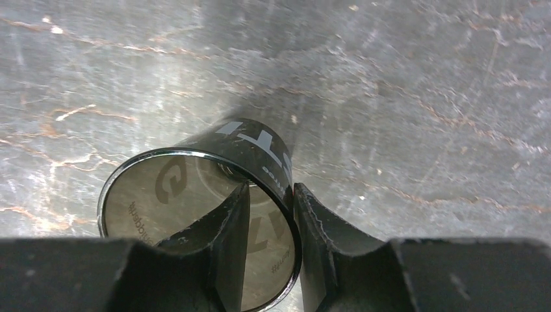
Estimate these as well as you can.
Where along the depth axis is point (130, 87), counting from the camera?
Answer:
Roughly 18.9 centimeters.
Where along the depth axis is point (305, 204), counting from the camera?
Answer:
Roughly 10.9 centimeters.
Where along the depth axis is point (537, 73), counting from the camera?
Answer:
Roughly 17.0 centimeters.
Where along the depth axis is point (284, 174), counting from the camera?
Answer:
Roughly 14.4 centimeters.
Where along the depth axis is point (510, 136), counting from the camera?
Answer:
Roughly 18.6 centimeters.
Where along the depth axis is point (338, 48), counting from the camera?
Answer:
Roughly 17.2 centimeters.
